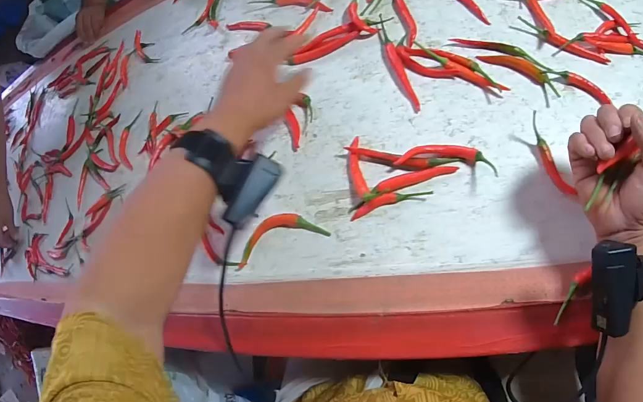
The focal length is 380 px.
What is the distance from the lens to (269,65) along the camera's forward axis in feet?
1.202

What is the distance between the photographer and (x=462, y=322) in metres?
0.309

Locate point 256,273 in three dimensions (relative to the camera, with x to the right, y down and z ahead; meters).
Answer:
(-0.072, 0.078, 0.407)

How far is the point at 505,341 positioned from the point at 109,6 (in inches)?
38.87

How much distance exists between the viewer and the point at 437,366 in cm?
38.5

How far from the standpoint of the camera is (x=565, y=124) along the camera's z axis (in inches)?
13.26

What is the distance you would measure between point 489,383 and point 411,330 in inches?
5.76

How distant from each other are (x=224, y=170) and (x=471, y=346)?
271 millimetres

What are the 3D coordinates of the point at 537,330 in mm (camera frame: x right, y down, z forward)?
(192, 112, 284)

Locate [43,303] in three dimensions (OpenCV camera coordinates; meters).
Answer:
(-0.518, 0.173, 0.545)

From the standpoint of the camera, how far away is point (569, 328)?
10.85 inches

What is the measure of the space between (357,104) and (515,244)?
0.750ft

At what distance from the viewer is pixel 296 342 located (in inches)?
14.08

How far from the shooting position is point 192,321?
1.335ft

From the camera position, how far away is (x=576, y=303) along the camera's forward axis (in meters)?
0.280

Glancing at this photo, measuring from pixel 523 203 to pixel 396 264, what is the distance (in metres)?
0.142

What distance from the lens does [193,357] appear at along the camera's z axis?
0.590m

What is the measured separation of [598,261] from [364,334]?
217 millimetres
